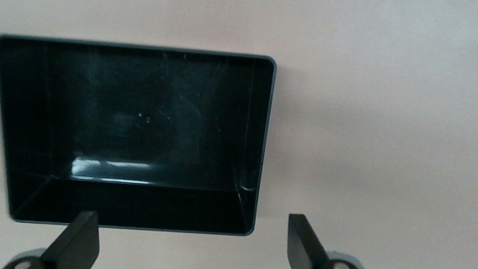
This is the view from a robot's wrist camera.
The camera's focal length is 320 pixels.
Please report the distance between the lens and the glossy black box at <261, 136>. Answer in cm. 41.1
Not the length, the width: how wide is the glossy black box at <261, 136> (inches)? 13.0
